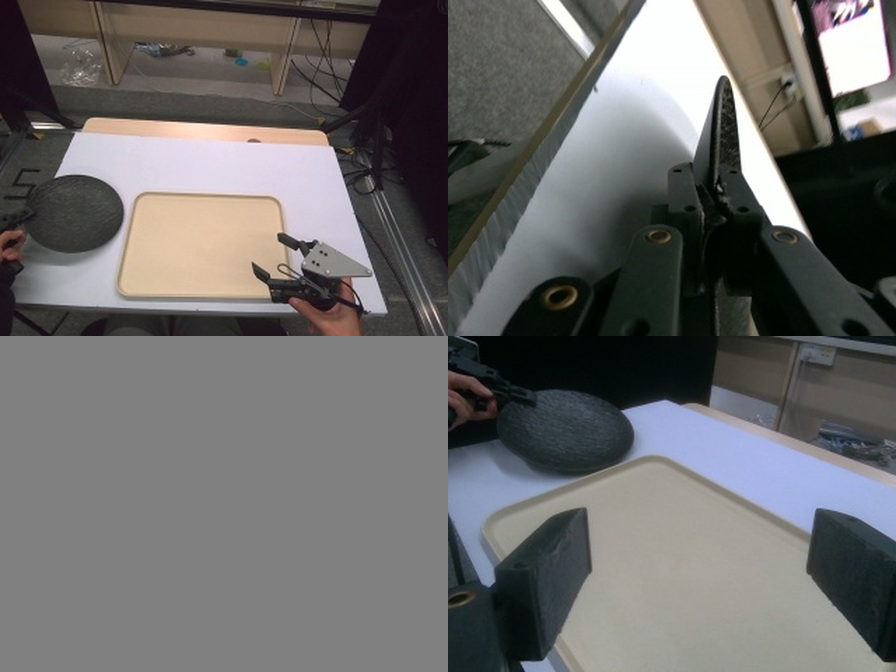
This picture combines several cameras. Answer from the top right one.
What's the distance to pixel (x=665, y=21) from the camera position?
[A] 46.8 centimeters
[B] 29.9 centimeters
B
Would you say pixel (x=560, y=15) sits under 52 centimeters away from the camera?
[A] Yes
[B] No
B
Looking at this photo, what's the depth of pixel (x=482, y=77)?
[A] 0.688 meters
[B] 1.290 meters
A
